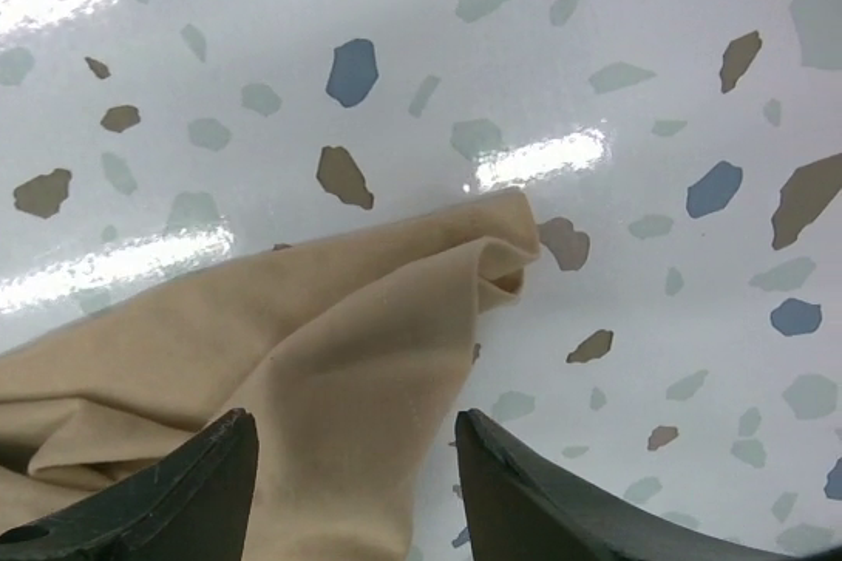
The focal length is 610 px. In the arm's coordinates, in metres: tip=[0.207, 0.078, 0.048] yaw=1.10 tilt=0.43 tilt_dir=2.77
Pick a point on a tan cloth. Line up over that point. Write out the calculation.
Tan cloth: pixel (339, 337)
Spot straight below the gripper: (358, 377)
Gap right in the image: about -0.005 m
Gap up in the image: about 0.011 m
Image right, in the arm's axes = (cos(yaw), sin(yaw)) = (cos(1.10), sin(1.10)) = (0.454, 0.891)
Image up, in the arm's axes = (-sin(yaw), cos(yaw)) = (-0.891, 0.454)
Move = gap right * image right + gap up * image up = -0.005 * (0.454, 0.891) + 0.011 * (-0.891, 0.454) = (-0.012, 0.001) m
New position = tip + move = (0.207, 0.078) + (-0.012, 0.001) = (0.195, 0.079) m
Distance to move = sqrt((-0.012)^2 + 0.001^2) = 0.012 m
Lined up to begin with (within 0.02 m)? 0.012 < 0.02, so yes
